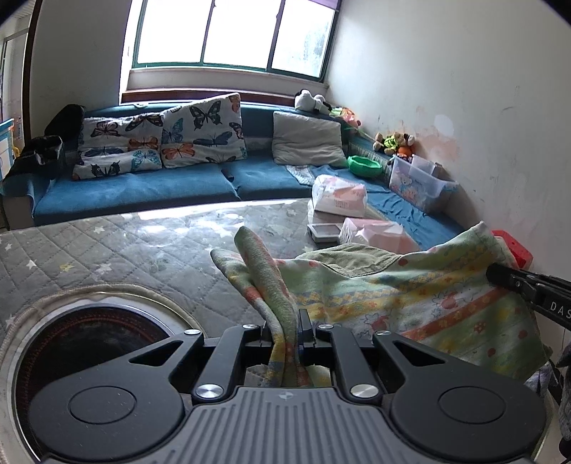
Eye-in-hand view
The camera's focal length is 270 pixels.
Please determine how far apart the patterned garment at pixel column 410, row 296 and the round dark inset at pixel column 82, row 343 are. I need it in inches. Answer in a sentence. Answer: The 3D distance between the patterned garment at pixel column 410, row 296 and the round dark inset at pixel column 82, row 343 comes to 14.0 inches.
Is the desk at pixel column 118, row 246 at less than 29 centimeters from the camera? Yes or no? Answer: No.
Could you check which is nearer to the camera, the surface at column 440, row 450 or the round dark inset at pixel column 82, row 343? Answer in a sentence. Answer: In the depth comparison of the surface at column 440, row 450 and the round dark inset at pixel column 82, row 343, the closer one is the surface at column 440, row 450.
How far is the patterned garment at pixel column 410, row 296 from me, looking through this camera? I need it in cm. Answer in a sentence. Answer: The patterned garment at pixel column 410, row 296 sits 21.3 centimeters from the camera.
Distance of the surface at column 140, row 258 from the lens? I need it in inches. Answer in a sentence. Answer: The estimated depth of the surface at column 140, row 258 from the camera is 14.1 inches.
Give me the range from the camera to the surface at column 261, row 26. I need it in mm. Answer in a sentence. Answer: In this image, the depth of the surface at column 261, row 26 is roughly 1982 millimeters.
